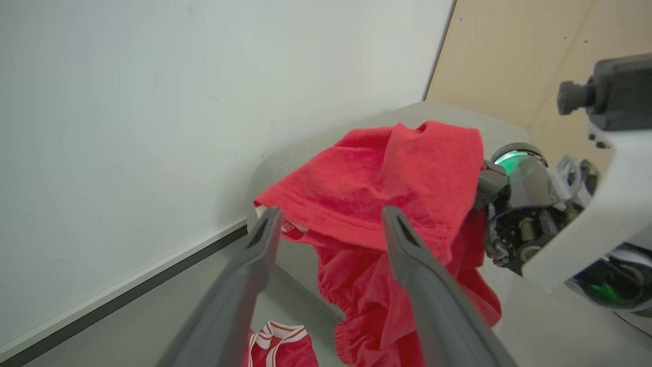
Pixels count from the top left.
**Question:** How far away does the spot at (144, 346) sit from the point where this was shot?
Options: 52.3 cm | 76.8 cm | 112.9 cm
**Answer:** 52.3 cm

**Question:** How far is the spot at (224, 188) from me, looking through this camera?
Options: 69.1 cm | 130.1 cm
**Answer:** 69.1 cm

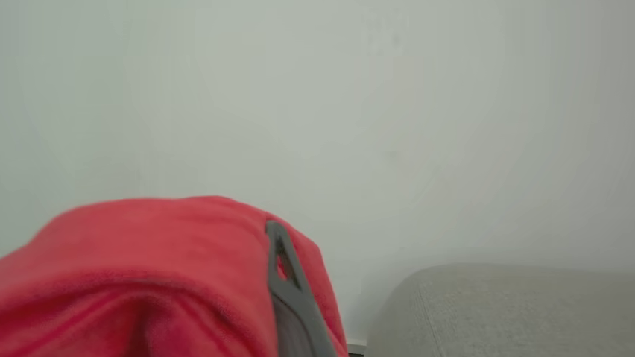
**Question:** How far away does the seat at (534, 352) sit from the point where this was shot?
Options: 32.6 cm | 45.8 cm
**Answer:** 32.6 cm

**Question:** How far is the spot at (409, 162) from me, looking through this camera?
Options: 28.4 cm | 57.7 cm | 14.0 cm | 6.9 cm
**Answer:** 57.7 cm

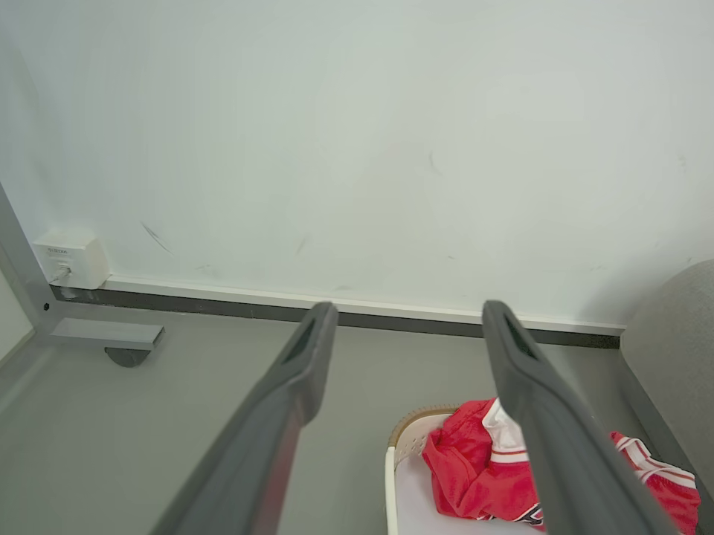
**Question:** How far away does the basket at (403, 445) sit from the point where this was shot?
Options: 206.2 cm | 96.1 cm | 442.8 cm | 44.7 cm
**Answer:** 44.7 cm

**Question:** How far is the spot at (346, 377) from me, looking through this camera?
Options: 36.7 cm | 68.2 cm
**Answer:** 68.2 cm

